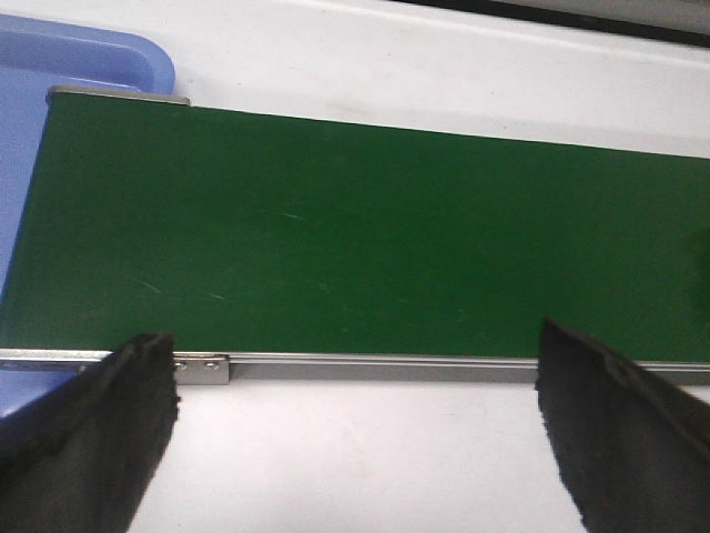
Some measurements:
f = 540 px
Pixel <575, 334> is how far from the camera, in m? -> 0.093 metres
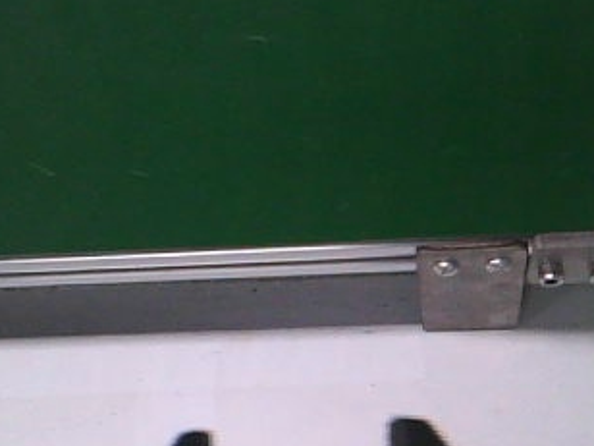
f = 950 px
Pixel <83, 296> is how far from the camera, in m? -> 0.316 metres
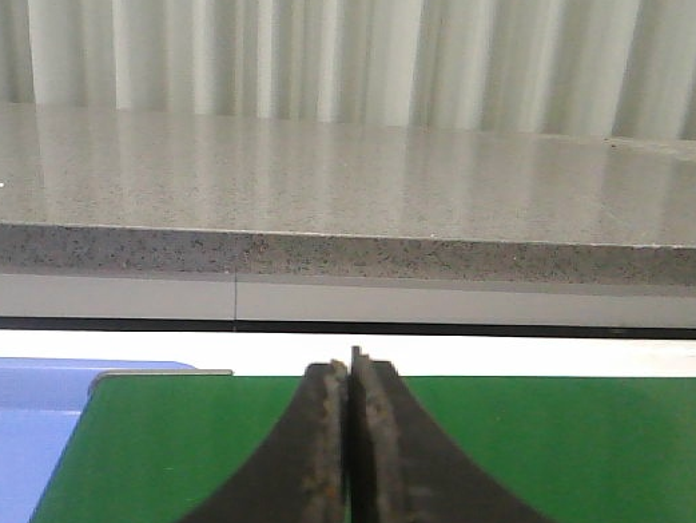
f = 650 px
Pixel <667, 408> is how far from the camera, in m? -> 0.383 metres
